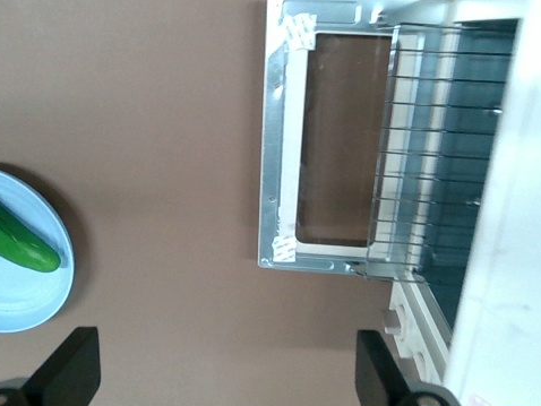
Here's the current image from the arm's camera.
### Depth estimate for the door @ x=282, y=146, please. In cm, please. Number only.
45.1

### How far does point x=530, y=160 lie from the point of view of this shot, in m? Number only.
0.269

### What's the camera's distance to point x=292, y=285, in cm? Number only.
55.3

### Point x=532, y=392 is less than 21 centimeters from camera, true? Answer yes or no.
no

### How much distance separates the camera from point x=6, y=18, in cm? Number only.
43.7

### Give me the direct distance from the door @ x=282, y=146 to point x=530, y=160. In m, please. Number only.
0.237

